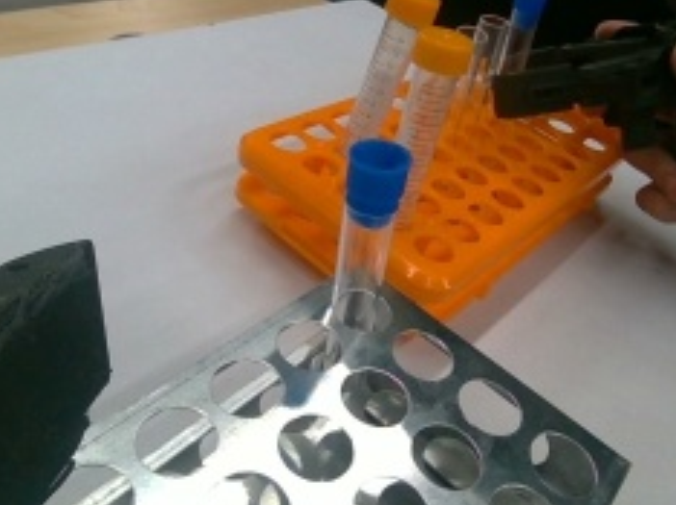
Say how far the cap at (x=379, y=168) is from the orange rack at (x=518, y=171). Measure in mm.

191 mm

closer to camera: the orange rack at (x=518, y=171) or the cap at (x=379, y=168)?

the cap

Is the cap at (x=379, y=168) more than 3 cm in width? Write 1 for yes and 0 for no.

0

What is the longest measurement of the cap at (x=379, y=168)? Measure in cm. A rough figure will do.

2 cm

